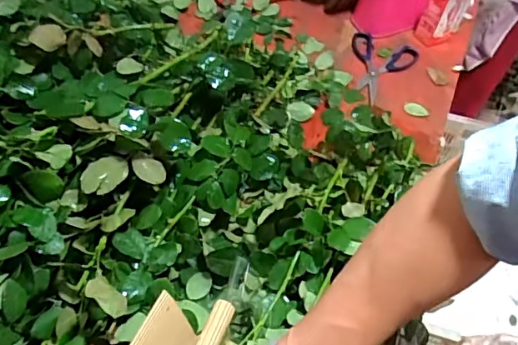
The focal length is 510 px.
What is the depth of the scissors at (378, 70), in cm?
90.4
